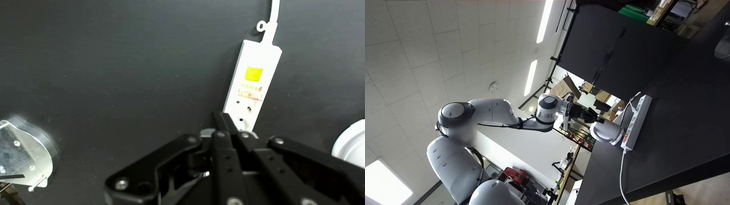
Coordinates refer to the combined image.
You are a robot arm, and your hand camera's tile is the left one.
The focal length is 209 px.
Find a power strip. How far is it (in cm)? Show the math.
Pixel: (259, 58)
Opposite edges: (238, 56), (275, 70)
Size in the image = sqrt((275 - 238)^2 + (70 - 56)^2) = 40 px
Physical size: about 5.5 cm
Distance from the camera = focal length * physical size / size in the image = 209 * 5.5 / 40 = 28.7 cm
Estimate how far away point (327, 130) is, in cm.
34.5
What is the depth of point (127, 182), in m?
0.087
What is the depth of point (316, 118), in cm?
34.1
